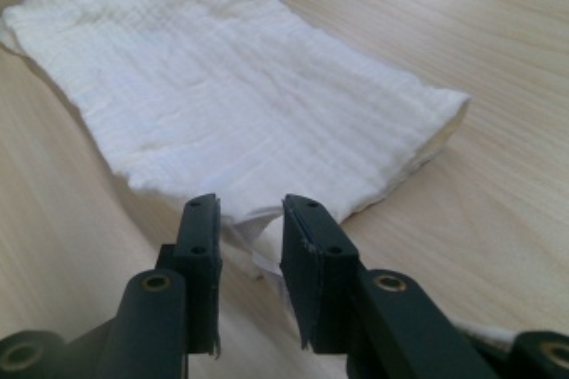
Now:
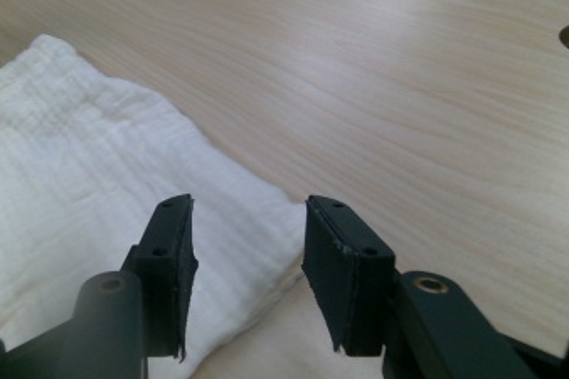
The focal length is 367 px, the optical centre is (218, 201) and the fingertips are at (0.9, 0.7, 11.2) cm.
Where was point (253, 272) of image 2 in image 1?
[392, 143]
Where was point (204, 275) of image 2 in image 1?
[337, 148]
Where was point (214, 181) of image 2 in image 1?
[344, 64]
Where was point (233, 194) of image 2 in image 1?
[366, 75]
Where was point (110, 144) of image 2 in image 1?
[220, 37]
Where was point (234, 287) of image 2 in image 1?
[370, 159]
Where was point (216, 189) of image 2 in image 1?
[346, 72]
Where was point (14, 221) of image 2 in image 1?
[132, 96]
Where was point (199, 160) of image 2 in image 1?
[325, 47]
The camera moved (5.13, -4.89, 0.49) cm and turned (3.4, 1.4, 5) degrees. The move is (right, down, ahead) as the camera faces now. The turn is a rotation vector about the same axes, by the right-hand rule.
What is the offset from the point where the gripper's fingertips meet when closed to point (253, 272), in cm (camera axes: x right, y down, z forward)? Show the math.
Same point in image 1: (392, 143)
Lens distortion: small
Without the rotation = (392, 143) rotated by (-3.4, -1.4, -5) degrees = (375, 151)
Parallax in x = 375 - 253 = 122 px
Pixels from centre = 375 - 218 = 157 px
Depth = (focal length · move right - pixels from centre · move ahead) / parallax = (367 · 5.13 - 157 · 0.49) / 122 = (1882.71 - 76.93) / 122 = 1805.78 / 122 = 14.8 cm
Right of the camera = (x - centre x) · depth / focal length = (253 - 218) · 14.8 / 367 = 1.4 cm
Down from the camera = (y - centre y) · depth / focal length = (272 - 201) · 14.8 / 367 = 2.9 cm
From the fingertips = (right, down, depth) - fingertips = (1.4, 2.9, 14.8) - (0.9, 0.7, 11.2) = (0.5, 2.2, 3.6) cm
Between the fingers? no
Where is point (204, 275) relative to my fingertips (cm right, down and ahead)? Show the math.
Same point in image 1: (337, 148)
Lens distortion: small
Without the rotation = (337, 148) rotated by (-3.4, -1.4, -5) degrees = (322, 161)
Parallax in x = 322 - 204 = 118 px
Pixels from centre = 322 - 218 = 104 px
Depth = (focal length · move right - pixels from centre · move ahead) / parallax = (367 · 5.13 - 104 · 0.49) / 118 = (1882.71 - 50.96) / 118 = 1831.75 / 118 = 15.5 cm
Right of the camera = (x - centre x) · depth / focal length = (204 - 218) · 15.5 / 367 = -0.6 cm
Down from the camera = (y - centre y) · depth / focal length = (275 - 201) · 15.5 / 367 = 3.1 cm
From the fingertips = (right, down, depth) - fingertips = (-0.6, 3.1, 15.5) - (0.9, 0.7, 11.2) = (-1.5, 2.4, 4.3) cm
Between the fingers? no
